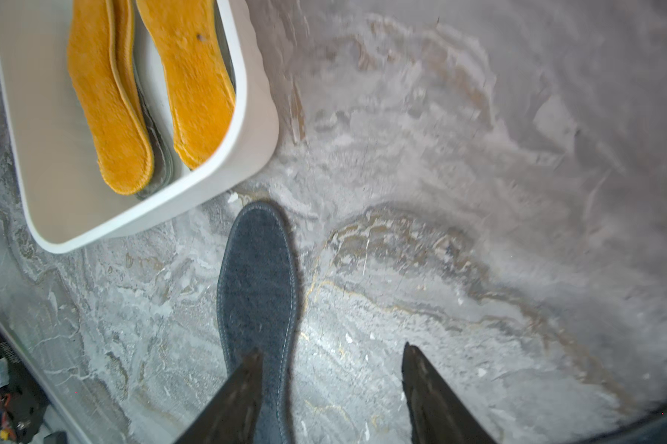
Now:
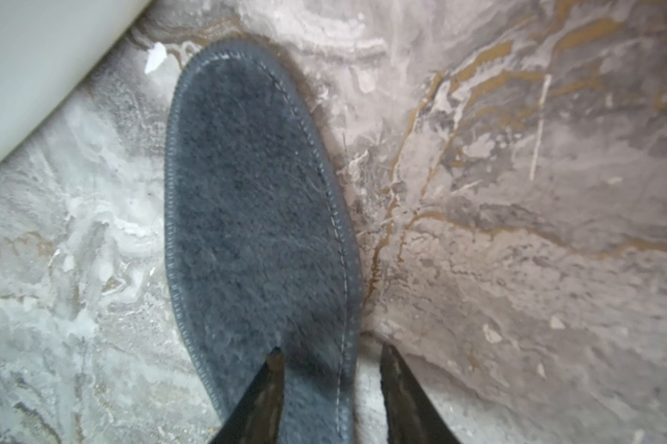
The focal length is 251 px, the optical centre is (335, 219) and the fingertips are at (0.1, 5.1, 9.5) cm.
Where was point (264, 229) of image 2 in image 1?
[263, 276]
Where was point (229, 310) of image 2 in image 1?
[241, 310]
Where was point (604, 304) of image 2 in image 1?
[388, 330]
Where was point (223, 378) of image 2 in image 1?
[232, 343]
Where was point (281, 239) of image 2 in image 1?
[269, 281]
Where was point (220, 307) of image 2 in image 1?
[238, 308]
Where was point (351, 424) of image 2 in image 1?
[286, 375]
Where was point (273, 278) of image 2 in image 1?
[263, 298]
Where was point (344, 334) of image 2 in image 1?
[288, 328]
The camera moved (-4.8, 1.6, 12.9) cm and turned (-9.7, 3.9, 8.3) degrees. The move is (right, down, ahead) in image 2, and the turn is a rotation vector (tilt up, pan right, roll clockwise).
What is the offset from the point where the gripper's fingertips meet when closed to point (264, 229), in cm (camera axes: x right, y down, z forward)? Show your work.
Match in image 1: (263, 276)
Lens distortion: small, but non-square pixels can throw off triangulation
Depth: about 9.3 cm
Right of the camera = (x - centre x) * depth / focal length = (264 - 335) * 9.3 / 251 = -2.6 cm
Down from the camera = (y - centre y) * depth / focal length = (229 - 219) * 9.3 / 251 = 0.4 cm
From the fingertips = (right, down, depth) - fingertips = (-2.6, 0.4, 9.3) - (0.1, 5.1, 9.5) = (-2.7, -4.7, -0.2) cm
Would the fingertips close on that exact spot? no
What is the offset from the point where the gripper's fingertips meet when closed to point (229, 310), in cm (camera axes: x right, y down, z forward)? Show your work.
Match in image 1: (241, 310)
Lens distortion: small, but non-square pixels can throw off triangulation
Depth: about 10.3 cm
Right of the camera: about -4.3 cm
Down from the camera: about 3.5 cm
From the fingertips = (right, down, depth) - fingertips = (-4.3, 3.5, 10.3) - (0.1, 5.1, 9.5) = (-4.4, -1.6, 0.8) cm
Would the fingertips close on that exact spot? maybe
